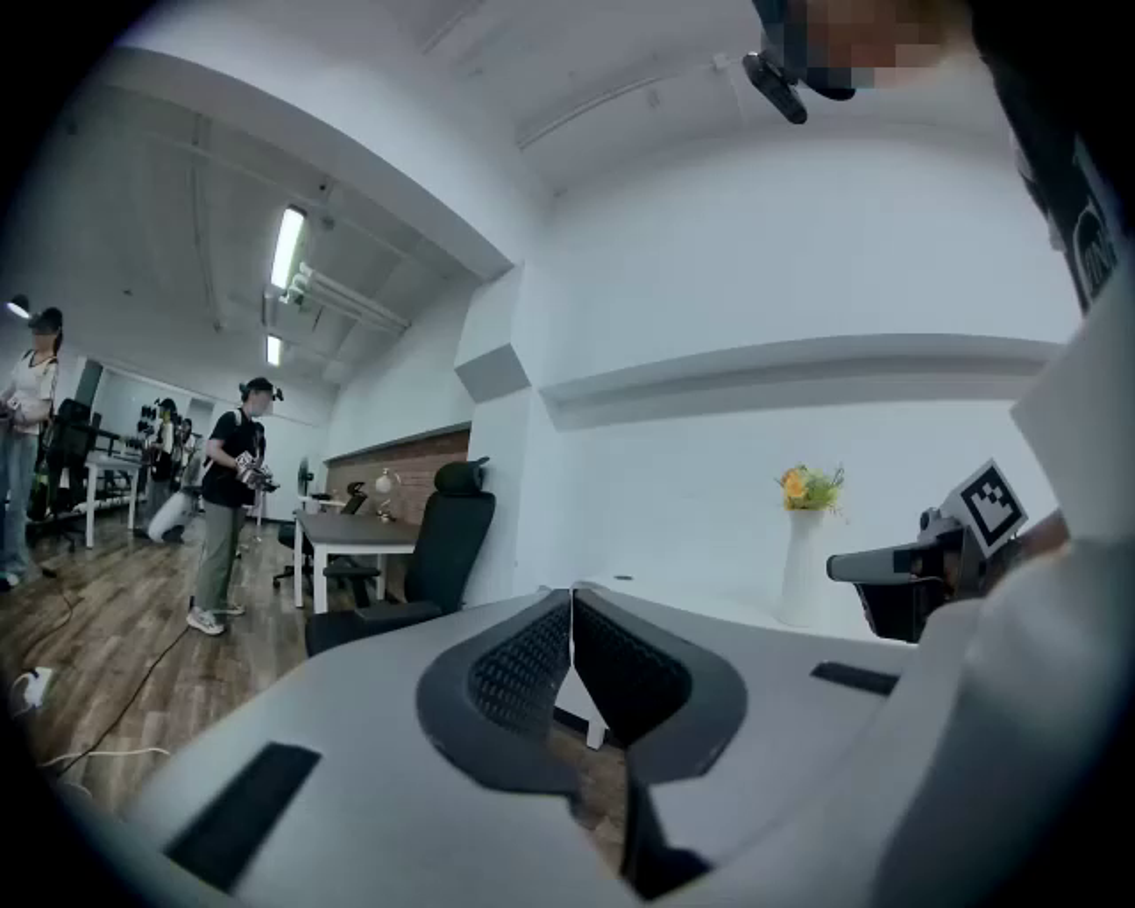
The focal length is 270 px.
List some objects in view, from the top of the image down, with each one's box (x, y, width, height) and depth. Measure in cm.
black office chair: [305, 458, 190, 198], 102.8 cm
table lamp: [374, 468, 29, 53], 192.3 cm
desk with white legs: [294, 513, 125, 101], 95.8 cm

